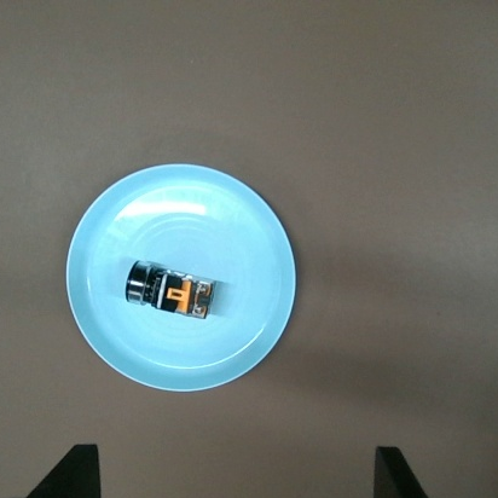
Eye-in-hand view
Teleop check — nudging the hand 100 millimetres forward, would it still be short of the light blue plate @ (187, 218)?
Yes
Looking at the image, how far left or right of the fingertips is the light blue plate @ (187, 218)? Tell me briefly.
From here, 54 millimetres left.
Which one, up or down in the camera frame, makes the tool point straight at the light blue plate @ (187, 218)? Tell me briefly.
Should be up.
